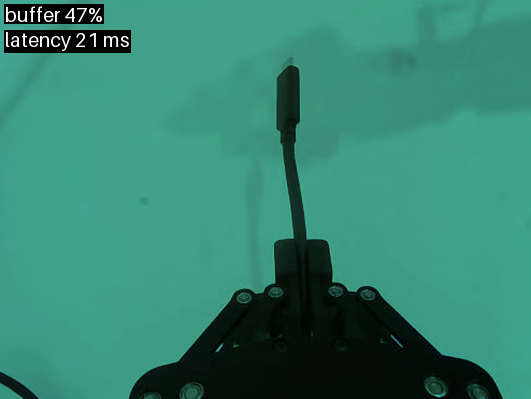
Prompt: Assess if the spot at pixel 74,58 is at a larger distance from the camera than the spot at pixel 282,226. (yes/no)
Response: Yes

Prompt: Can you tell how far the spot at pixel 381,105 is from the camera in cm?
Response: That's 25.5 centimeters.

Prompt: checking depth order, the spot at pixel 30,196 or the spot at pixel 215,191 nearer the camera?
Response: Should be the spot at pixel 215,191.

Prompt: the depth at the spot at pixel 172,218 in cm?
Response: Its depth is about 28.7 centimeters.

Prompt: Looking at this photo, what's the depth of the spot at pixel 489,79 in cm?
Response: I'd estimate 23.4 centimeters.

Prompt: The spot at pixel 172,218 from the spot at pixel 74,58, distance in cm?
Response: My estimate is 20.2 centimeters.

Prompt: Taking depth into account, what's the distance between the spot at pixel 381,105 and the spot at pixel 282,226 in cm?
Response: Just about 9.5 centimeters.

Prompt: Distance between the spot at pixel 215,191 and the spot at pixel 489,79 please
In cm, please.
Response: 17.9 centimeters

